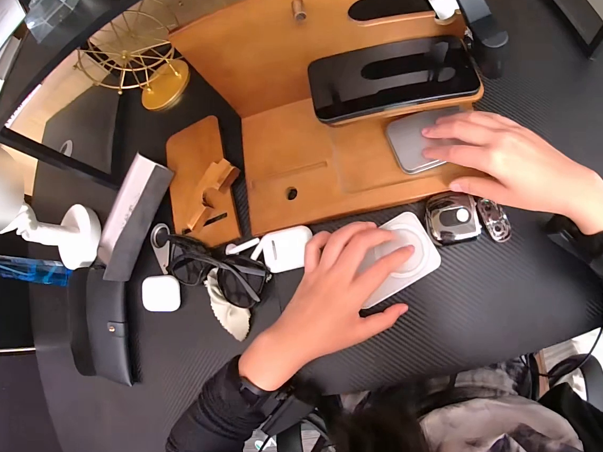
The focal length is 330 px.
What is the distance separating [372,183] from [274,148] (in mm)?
118

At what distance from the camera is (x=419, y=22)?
248 mm

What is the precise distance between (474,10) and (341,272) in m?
0.25

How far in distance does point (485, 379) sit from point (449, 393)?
0.06 metres

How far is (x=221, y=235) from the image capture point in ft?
1.20

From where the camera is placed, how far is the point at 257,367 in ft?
0.90

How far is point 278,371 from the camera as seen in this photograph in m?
0.27

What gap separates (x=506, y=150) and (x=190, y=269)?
346 millimetres

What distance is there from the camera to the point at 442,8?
0.27m

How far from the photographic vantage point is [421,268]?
0.958 feet

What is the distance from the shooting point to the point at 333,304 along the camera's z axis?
0.27 meters

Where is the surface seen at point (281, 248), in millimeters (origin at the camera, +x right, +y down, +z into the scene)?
(-20, 22, 327)

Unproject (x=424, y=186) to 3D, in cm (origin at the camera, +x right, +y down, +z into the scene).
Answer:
(12.2, -4.1, 30.7)

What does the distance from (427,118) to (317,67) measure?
14.4 centimetres

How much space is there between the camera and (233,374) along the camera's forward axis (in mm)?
285

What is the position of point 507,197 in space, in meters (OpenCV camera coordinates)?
(0.168, -0.026, 0.228)

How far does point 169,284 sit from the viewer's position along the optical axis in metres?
0.37

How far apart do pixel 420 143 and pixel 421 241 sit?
0.10 m
